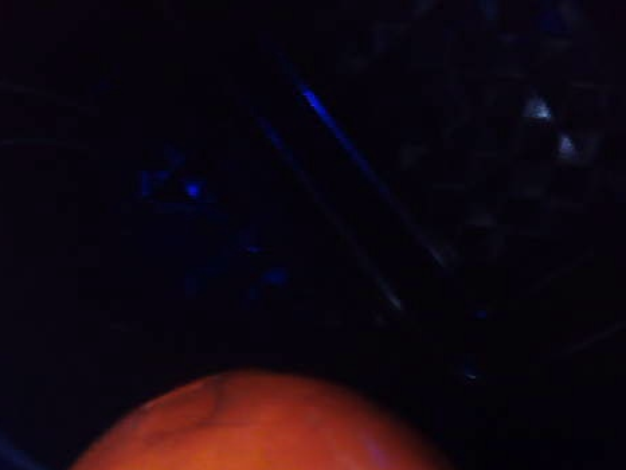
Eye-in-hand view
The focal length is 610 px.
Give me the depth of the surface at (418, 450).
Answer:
approx. 3.6 in
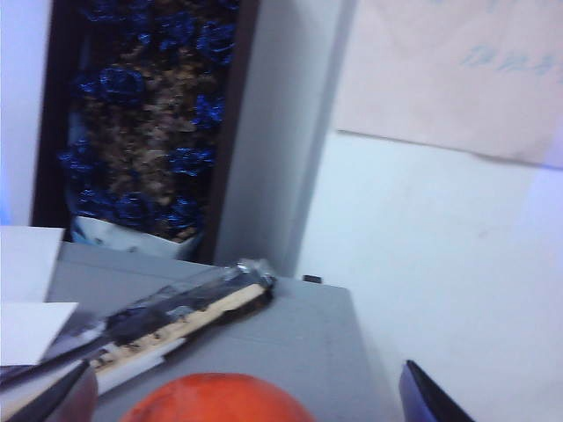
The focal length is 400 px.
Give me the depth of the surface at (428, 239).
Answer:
approx. 17.8 in
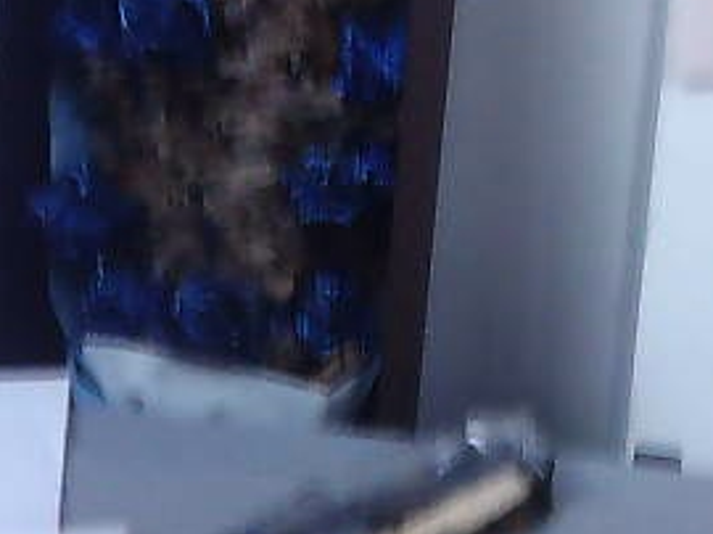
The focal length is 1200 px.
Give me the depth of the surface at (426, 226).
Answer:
approx. 22.9 in
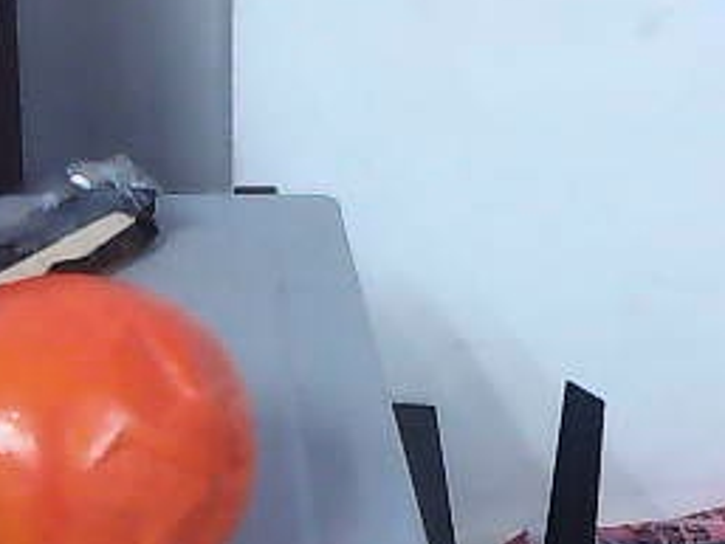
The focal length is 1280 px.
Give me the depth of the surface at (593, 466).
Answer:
approx. 17.6 in
